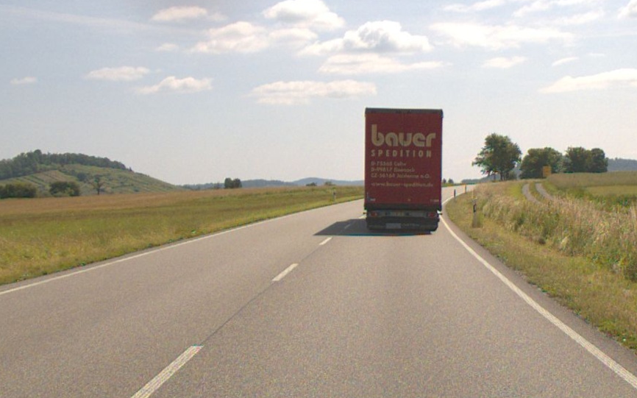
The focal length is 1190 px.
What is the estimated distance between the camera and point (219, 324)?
13.1m

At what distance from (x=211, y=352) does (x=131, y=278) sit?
9658 millimetres

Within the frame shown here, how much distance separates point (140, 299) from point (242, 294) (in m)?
1.48

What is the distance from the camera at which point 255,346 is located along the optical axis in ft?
37.1

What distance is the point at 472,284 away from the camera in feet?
61.7

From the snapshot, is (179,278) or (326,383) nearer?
(326,383)

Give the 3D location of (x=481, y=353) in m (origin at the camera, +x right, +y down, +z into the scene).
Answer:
(1.51, 1.37, 10.94)

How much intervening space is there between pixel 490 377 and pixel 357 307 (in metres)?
5.50

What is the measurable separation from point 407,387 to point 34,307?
7.68 m

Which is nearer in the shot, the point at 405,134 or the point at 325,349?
the point at 325,349

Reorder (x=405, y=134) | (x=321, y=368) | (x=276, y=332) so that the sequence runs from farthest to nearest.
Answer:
(x=405, y=134) > (x=276, y=332) > (x=321, y=368)

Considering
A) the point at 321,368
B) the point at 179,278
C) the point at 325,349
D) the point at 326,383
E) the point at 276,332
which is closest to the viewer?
the point at 326,383

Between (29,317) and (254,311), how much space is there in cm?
266

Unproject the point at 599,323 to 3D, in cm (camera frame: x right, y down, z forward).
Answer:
(325, 137, 1358)

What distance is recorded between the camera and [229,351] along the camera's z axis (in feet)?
36.5

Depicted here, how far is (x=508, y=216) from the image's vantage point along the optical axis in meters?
45.9

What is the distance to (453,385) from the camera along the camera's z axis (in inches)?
368

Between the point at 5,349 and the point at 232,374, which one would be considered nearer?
the point at 232,374

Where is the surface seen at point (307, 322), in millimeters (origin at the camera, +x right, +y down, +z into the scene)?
(-110, 1314, 13275)

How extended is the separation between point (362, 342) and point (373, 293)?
5.40m

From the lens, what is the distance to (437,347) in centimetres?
1135

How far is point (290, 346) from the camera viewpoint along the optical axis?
37.3 ft

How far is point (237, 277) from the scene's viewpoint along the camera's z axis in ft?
65.0
